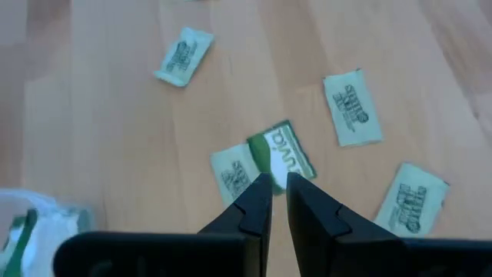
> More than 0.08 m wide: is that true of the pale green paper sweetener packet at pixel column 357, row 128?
nope
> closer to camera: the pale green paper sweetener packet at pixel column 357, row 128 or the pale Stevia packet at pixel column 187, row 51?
pale green paper sweetener packet
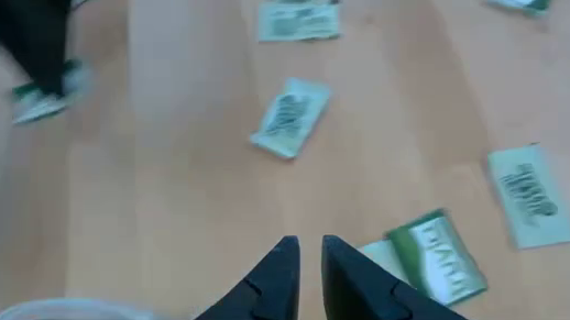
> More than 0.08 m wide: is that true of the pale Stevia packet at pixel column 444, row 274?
nope
